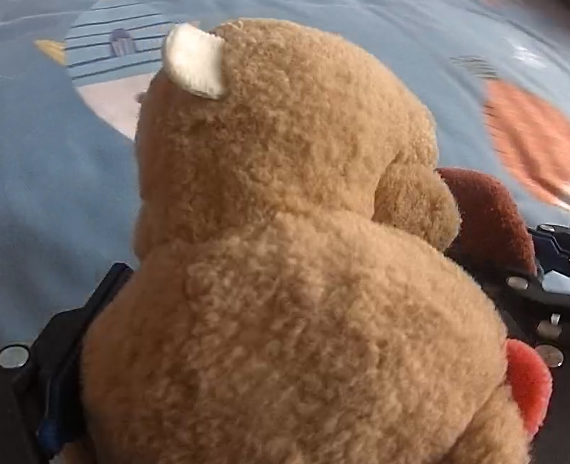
Depth estimate for the surface at x=392, y=122, please.
Around 87 mm
Along the viewing direction, how far away is the surface at x=19, y=59?
Around 242 mm
Between the surface at x=517, y=260 and the surface at x=316, y=204, what's closest to the camera?
The surface at x=316, y=204
Estimate the distance between the camera and the surface at x=216, y=127.
Around 75 mm
Report the point-to-point distance between the surface at x=171, y=49 and the surface at x=390, y=211.
Around 55 mm
Estimate the distance that separates the surface at x=392, y=122 and the surface at x=517, y=260.
Around 87 mm
The surface at x=390, y=211 — depth?
Around 90 mm
